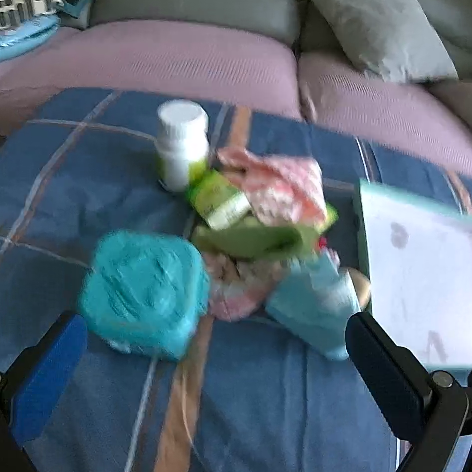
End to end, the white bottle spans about 104 mm.
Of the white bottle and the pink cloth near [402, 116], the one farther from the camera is the pink cloth.
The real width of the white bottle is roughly 57 mm.
